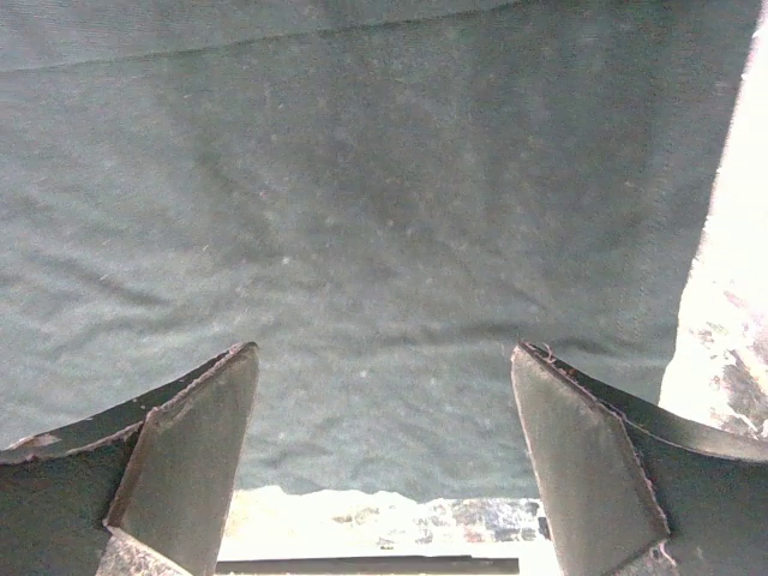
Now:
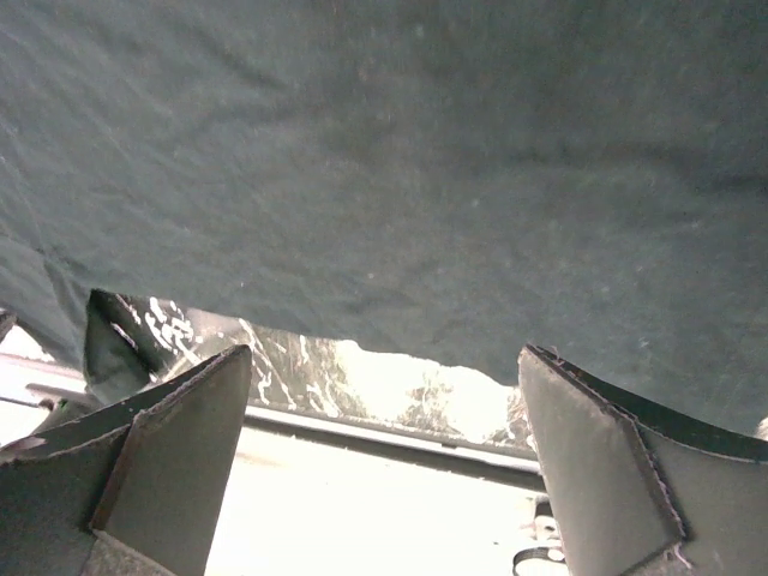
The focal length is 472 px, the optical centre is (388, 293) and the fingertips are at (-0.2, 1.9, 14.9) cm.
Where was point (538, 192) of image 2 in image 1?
[415, 362]
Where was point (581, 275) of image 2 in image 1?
[465, 413]
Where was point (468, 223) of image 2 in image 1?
[361, 388]
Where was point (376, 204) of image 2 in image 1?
[274, 382]
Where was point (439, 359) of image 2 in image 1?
[362, 489]
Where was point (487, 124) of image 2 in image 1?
[360, 319]
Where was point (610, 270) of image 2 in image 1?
[487, 408]
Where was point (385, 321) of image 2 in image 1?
[303, 468]
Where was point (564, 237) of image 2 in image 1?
[444, 389]
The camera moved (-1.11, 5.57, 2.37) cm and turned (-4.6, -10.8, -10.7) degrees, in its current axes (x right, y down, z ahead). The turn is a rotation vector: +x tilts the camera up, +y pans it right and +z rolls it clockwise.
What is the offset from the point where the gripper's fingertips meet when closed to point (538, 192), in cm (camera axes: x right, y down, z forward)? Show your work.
In image 1: (415, 362)
Lens distortion: small
Corrected for the turn = (415, 362) rotated by (4.6, 10.8, 10.7) degrees = (495, 337)
Disparity in y = 337 - 192 = 145 px
Pixels from centre = 337 - 293 = 44 px
Depth = (focal length * move down - pixels from centre * move ahead) / disparity = (472 * 5.57 - 44 * 2.37) / 145 = (2629.04 - 104.28) / 145 = 2524.76 / 145 = 17.4 cm
Right of the camera = (x - centre x) * depth / focal length = (538 - 388) * 17.4 / 472 = 5.5 cm
Down from the camera = (y - centre y) * depth / focal length = (192 - 293) * 17.4 / 472 = -3.7 cm
Offset = (right, down, depth) - fingertips = (5.5, -3.7, 17.4) - (-0.2, 1.9, 14.9) = (5.7, -5.6, 2.5) cm
Between the fingers? no
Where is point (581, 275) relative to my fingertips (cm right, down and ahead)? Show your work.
In image 1: (465, 413)
Lens distortion: small
Corrected for the turn = (465, 413) rotated by (4.6, 10.8, 10.7) degrees = (536, 399)
Disparity in y = 399 - 275 = 124 px
Pixels from centre = 399 - 293 = 106 px
Depth = (focal length * move down - pixels from centre * move ahead) / disparity = (472 * 5.57 - 106 * 2.37) / 124 = (2629.04 - 251.22) / 124 = 2377.82 / 124 = 19.2 cm
Right of the camera = (x - centre x) * depth / focal length = (581 - 388) * 19.2 / 472 = 7.9 cm
Down from the camera = (y - centre y) * depth / focal length = (275 - 293) * 19.2 / 472 = -0.7 cm
Offset = (right, down, depth) - fingertips = (7.9, -0.7, 19.2) - (-0.2, 1.9, 14.9) = (8.1, -2.6, 4.3) cm
Between the fingers? no
